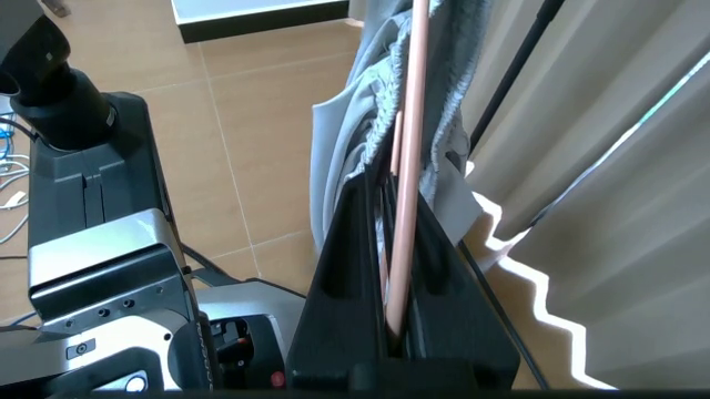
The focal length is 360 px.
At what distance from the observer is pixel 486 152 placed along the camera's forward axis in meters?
1.04

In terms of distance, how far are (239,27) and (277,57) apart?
0.29 metres

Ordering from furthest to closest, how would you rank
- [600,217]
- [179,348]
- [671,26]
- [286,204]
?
1. [286,204]
2. [600,217]
3. [671,26]
4. [179,348]

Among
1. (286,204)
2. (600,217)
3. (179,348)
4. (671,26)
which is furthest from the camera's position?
(286,204)

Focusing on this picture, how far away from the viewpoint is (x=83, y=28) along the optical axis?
5.512ft

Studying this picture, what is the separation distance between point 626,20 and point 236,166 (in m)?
1.14

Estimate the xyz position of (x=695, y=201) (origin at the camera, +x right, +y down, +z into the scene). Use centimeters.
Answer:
(58.0, -0.2, 60.4)

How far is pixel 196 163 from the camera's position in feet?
4.30

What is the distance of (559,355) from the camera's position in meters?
0.97

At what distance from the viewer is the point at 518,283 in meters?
1.07

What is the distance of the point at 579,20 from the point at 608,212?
1.290 feet

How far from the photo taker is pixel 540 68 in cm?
77.0

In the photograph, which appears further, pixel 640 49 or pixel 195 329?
pixel 640 49

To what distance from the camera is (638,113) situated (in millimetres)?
634

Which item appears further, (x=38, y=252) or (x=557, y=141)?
(x=557, y=141)

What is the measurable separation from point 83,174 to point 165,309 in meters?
0.20

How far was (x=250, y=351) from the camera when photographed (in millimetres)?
758

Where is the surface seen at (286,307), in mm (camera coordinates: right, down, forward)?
(-145, 230, 785)

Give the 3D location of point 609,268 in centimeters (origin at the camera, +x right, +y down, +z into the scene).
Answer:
(57.9, 15.1, 80.7)

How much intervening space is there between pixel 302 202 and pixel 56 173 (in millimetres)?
824

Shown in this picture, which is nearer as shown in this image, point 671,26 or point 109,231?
point 109,231

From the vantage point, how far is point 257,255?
1.14 meters

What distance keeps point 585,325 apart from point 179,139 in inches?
57.27
